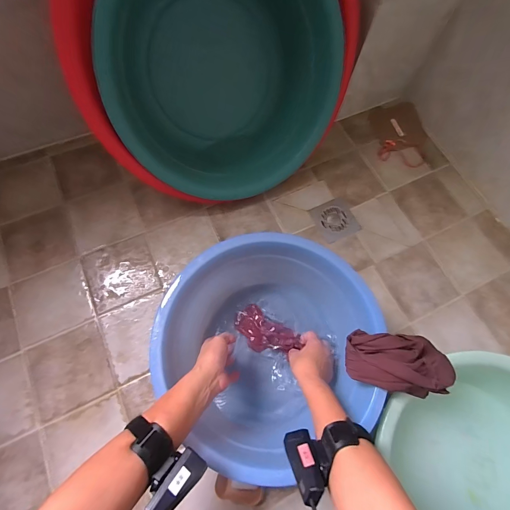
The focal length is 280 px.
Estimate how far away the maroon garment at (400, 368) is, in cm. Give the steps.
Opposite edges: (345, 360), (455, 371)
Actual span ≈ 16.8 cm
Apparent span = sqrt((455 - 345)^2 + (371 - 360)^2) = 111 px
Distance from the camera = focal length * actual span / apparent span = 280 * 16.8 / 111 = 42.4 cm
